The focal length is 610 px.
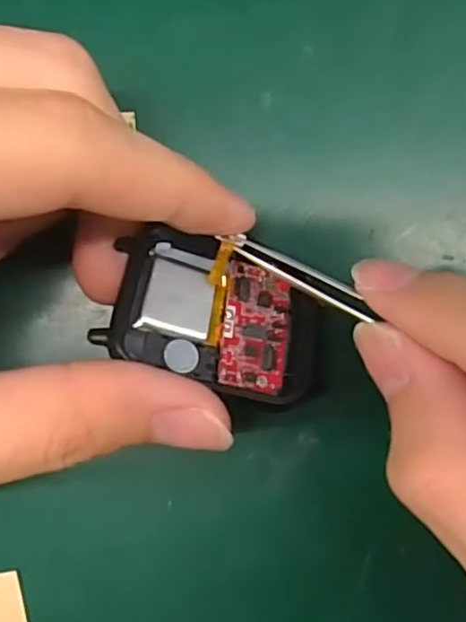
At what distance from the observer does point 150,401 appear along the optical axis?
0.373ft

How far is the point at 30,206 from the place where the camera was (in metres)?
0.097

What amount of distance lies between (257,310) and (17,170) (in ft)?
0.200

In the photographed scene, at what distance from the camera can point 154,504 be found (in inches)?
5.76

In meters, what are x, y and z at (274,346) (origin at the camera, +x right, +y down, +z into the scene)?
(0.009, 0.008, 0.134)

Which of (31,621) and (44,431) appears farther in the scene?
(31,621)

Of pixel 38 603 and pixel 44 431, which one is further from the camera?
pixel 38 603

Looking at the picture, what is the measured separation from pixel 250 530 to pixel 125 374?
5.9 centimetres

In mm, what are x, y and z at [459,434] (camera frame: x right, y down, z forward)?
(39, 21, 103)

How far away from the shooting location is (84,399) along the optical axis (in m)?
0.110

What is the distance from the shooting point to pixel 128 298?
126 mm

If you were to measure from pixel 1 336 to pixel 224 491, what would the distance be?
6.4cm

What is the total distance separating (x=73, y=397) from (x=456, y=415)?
2.65 inches

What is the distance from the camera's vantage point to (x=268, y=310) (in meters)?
0.137

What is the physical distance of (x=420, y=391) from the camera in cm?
10.8

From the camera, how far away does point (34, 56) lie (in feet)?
0.355

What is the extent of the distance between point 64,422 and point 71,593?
0.207 ft

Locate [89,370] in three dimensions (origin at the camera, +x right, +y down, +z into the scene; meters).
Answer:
(-0.026, 0.011, 0.112)

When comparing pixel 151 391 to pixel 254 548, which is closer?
pixel 151 391

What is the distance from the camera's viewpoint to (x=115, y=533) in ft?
0.483
